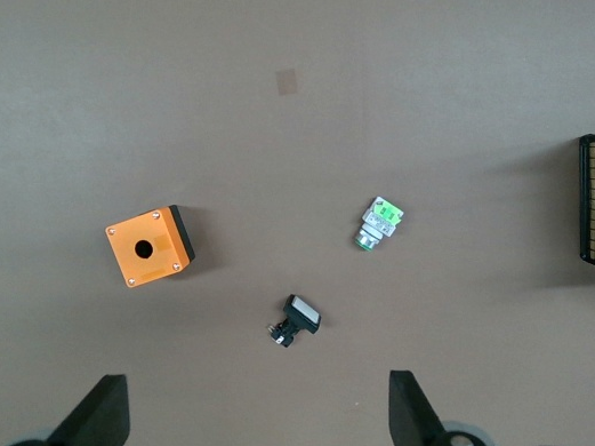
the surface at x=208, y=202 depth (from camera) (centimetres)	56.8
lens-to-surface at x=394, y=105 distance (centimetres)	54.5
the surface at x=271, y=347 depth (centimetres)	59.7
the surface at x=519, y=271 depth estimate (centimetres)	57.4
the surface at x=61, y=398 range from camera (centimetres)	61.6
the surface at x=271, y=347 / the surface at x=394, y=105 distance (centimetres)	35.1
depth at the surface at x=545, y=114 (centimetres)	54.3
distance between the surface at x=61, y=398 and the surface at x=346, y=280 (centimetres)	43.4
